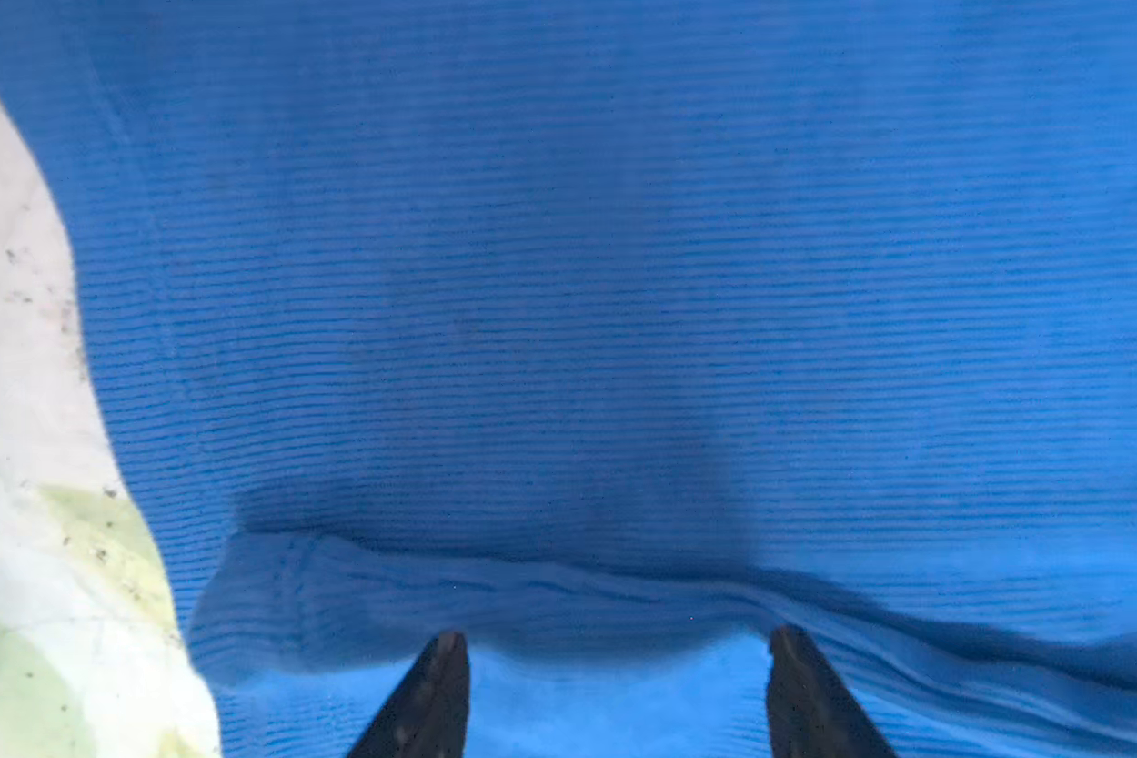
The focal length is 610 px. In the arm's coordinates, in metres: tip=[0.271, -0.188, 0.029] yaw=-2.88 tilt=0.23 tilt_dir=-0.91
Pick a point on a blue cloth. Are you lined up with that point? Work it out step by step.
Blue cloth: pixel (834, 212)
Spot straight below the gripper: (621, 630)
Error right in the image ~ 0.030 m
Error up in the image ~ 0.065 m
Image right, in the arm's axes = (cos(yaw), sin(yaw)) = (cos(-2.88), sin(-2.88)) = (-0.966, -0.259)
Image up, in the arm's axes = (-sin(yaw), cos(yaw)) = (0.259, -0.966)
Move = error right * image right + error up * image up = 0.030 * (-0.966, -0.259) + 0.065 * (0.259, -0.966) = (-0.012, -0.071) m
Target = tip + move = (0.271, -0.188) + (-0.012, -0.071) = (0.259, -0.259) m
Distance to move = sqrt((-0.012)**2 + (-0.071)**2) = 0.072 m
Lined up (within 0.02 m)? 0.072 >= 0.02, so no
